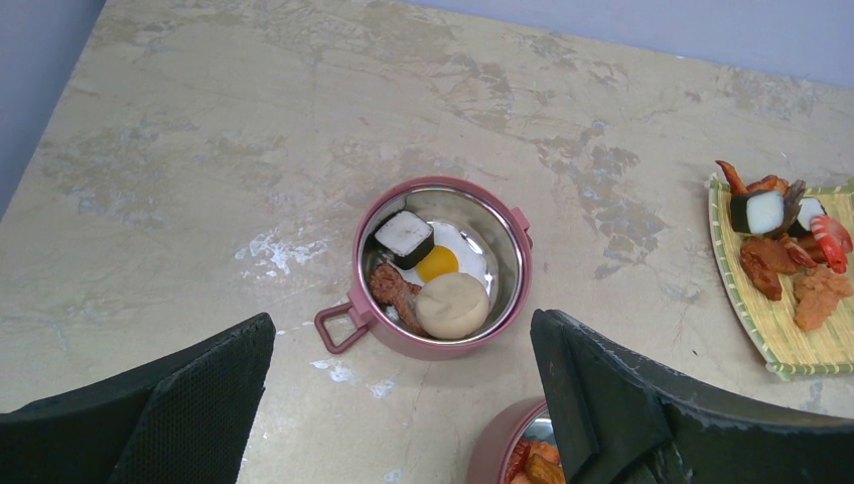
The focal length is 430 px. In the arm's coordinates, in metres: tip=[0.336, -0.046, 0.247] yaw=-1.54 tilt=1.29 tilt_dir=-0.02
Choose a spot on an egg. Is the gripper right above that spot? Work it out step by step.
Egg: pixel (452, 257)
Spot straight below the gripper: (376, 394)
Offset right in the picture ~ 0.062 m
Offset up in the picture ~ 0.118 m
Picture right, in the arm's axes = (cos(yaw), sin(yaw)) = (cos(-1.54), sin(-1.54)) = (0.031, -1.000)
Picture up, in the arm's axes = (-sin(yaw), cos(yaw)) = (1.000, 0.031)
Move = offset right * picture right + offset up * picture up = 0.062 * (0.031, -1.000) + 0.118 * (1.000, 0.031) = (0.120, -0.058) m
Goal = tip + move = (0.336, -0.046) + (0.120, -0.058) = (0.456, -0.104) m
Length of the move = sqrt(0.120**2 + (-0.058)**2) = 0.133 m
Lined up (within 0.02 m)? 0.133 >= 0.02, so no
